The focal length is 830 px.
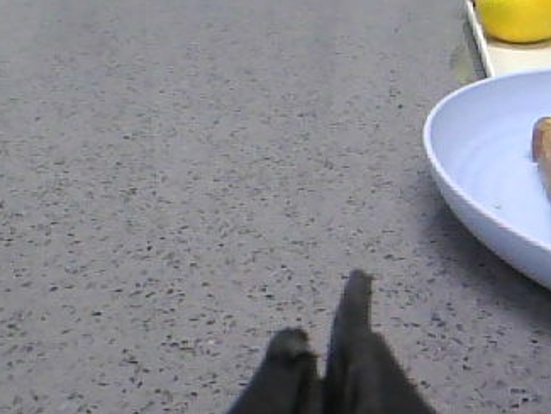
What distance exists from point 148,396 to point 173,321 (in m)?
0.035

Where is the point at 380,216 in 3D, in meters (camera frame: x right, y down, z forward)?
(0.042, 0.004, 0.329)

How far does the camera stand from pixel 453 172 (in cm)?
33.4

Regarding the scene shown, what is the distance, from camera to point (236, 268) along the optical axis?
0.955ft

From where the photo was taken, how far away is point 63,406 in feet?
0.749

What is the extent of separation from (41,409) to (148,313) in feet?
0.165

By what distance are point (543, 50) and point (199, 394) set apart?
404 mm

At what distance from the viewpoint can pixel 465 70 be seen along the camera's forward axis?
508mm

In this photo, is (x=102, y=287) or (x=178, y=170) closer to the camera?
(x=102, y=287)

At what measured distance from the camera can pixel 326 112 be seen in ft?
1.424

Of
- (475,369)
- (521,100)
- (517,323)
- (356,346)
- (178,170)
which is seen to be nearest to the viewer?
(356,346)

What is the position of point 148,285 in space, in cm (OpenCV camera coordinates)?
(-4.2, 2.6, 28.2)

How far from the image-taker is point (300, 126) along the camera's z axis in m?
0.416

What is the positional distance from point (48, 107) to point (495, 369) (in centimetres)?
27.6

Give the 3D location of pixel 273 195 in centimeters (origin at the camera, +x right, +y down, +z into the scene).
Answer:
(-0.1, -0.5, 34.3)

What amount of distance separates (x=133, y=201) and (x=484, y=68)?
25.5cm

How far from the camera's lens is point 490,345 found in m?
0.253

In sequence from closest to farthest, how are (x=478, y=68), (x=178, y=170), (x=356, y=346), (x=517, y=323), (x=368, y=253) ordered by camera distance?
(x=356, y=346) < (x=517, y=323) < (x=368, y=253) < (x=178, y=170) < (x=478, y=68)

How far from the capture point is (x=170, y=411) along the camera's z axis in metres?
0.226

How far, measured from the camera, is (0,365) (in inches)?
9.59

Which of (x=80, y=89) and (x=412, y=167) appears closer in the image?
(x=412, y=167)

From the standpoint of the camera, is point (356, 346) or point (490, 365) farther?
point (490, 365)

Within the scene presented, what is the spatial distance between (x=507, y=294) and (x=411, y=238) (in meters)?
0.047
